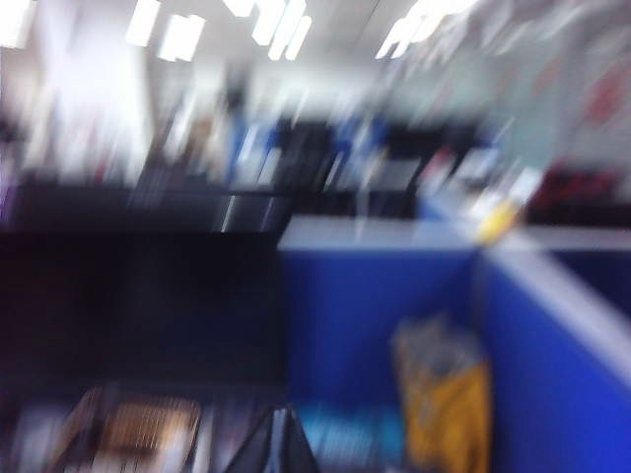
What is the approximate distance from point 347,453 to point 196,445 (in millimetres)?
303

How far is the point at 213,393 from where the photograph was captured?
81.3cm

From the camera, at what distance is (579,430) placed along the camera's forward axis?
63.2 centimetres

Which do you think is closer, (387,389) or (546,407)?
(546,407)

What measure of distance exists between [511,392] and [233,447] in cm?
52.6

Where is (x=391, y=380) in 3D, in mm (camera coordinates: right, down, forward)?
(157, 324, 998)

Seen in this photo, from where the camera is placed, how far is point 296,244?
0.93 meters

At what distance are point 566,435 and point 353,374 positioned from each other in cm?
44.2

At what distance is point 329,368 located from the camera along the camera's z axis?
98.9cm

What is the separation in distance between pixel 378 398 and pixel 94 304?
62.3cm

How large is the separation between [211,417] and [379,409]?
369 millimetres

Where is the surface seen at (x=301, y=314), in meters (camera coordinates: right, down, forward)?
(-0.042, 0.170, 0.953)

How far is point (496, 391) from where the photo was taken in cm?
86.2

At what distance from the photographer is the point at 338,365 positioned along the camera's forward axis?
987 millimetres

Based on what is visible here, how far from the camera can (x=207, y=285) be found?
0.77 m

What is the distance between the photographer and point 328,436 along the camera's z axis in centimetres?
97.1

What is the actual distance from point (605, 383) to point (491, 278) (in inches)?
12.27

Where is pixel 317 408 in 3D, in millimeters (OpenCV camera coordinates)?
(-7, 392, 1015)

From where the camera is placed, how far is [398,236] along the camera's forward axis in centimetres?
96.9
